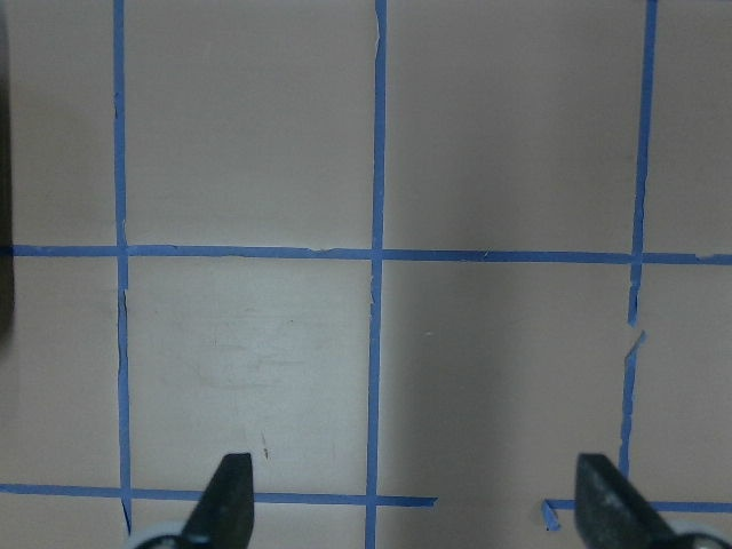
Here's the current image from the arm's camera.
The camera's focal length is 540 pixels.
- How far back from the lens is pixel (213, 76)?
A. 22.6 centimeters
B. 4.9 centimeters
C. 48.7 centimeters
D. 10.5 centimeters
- C
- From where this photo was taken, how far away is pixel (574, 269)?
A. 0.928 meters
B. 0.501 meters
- B
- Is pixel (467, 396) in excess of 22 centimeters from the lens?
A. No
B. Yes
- B
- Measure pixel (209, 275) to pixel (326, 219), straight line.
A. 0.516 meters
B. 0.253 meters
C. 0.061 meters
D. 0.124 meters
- D
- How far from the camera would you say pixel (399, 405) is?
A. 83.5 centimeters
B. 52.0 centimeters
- B
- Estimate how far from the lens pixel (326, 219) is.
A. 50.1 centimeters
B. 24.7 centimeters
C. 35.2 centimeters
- A
